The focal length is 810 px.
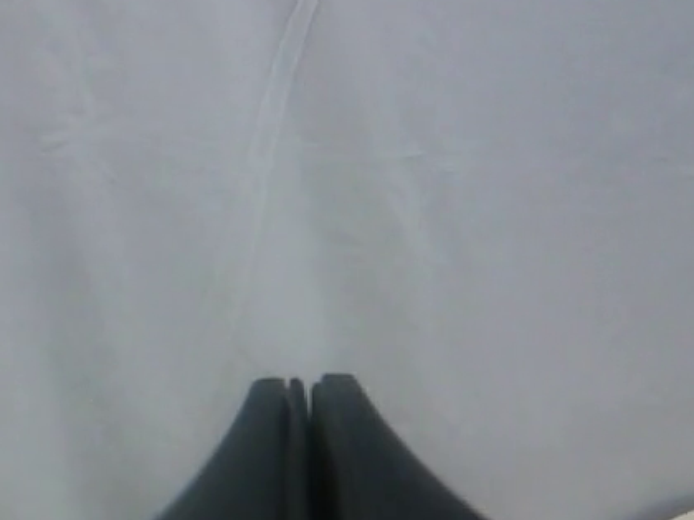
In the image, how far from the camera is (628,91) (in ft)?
2.798

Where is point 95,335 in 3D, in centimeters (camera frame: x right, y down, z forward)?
(-21.0, 6.3, 66.7)

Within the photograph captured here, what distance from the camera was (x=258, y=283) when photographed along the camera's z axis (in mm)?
721

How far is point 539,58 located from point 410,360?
320 mm

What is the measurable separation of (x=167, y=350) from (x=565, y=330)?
0.412 meters

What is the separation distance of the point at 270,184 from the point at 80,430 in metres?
0.264

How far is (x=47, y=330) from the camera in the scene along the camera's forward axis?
651mm

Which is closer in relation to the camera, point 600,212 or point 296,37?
point 296,37

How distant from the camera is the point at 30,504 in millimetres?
661

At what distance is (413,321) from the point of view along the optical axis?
0.786m

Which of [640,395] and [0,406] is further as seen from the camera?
[640,395]

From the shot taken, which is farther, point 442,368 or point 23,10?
point 442,368

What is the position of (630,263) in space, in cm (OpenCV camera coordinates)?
(29.7, 0.3, 87.8)

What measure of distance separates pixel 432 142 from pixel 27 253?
0.376 meters

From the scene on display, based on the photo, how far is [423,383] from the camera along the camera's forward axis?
0.798 metres

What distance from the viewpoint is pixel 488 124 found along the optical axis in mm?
792

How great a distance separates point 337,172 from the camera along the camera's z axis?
2.419ft

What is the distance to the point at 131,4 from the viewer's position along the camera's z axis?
2.130 ft

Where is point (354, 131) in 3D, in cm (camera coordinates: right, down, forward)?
(0.7, -11.7, 73.9)

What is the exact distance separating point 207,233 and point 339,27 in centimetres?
21.8

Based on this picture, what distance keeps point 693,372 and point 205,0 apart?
0.653 meters
